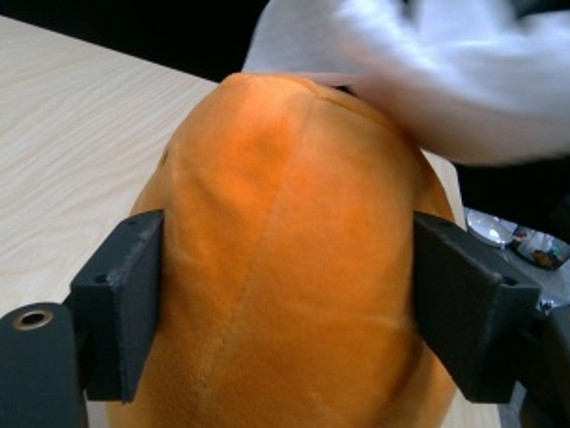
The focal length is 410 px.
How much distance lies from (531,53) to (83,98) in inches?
14.20

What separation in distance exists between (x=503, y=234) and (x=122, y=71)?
153.7cm

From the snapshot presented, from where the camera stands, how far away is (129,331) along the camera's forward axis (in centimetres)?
7.1

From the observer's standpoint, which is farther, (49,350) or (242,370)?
(242,370)

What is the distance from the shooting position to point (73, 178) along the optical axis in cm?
26.1

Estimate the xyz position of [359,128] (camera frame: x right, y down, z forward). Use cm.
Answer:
(1.6, -1.9, 9.2)

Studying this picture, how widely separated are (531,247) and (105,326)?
1744 mm

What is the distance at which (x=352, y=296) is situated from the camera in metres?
0.084

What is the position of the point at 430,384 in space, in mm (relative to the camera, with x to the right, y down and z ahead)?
(33, 39, 96)

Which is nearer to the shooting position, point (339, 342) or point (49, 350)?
point (49, 350)

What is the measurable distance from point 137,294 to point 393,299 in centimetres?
5.3

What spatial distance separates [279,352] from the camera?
81mm

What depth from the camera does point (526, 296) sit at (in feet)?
0.238

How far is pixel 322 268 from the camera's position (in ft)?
0.274

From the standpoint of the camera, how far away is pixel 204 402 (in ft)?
0.266

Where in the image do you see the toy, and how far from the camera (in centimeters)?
[290, 247], 8.3 centimeters

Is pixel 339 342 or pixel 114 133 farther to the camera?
pixel 114 133

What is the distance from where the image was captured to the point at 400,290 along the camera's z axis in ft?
0.297
